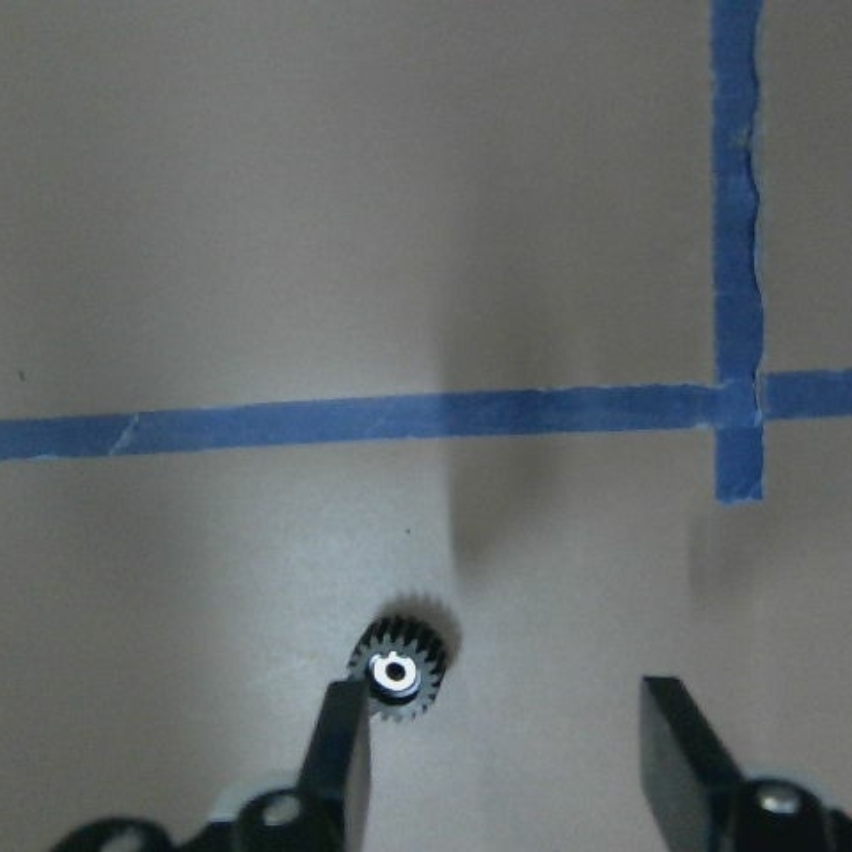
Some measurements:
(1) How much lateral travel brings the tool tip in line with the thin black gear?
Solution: 2.0 centimetres left.
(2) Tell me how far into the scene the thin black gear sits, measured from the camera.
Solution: Approx. 19.1 centimetres.
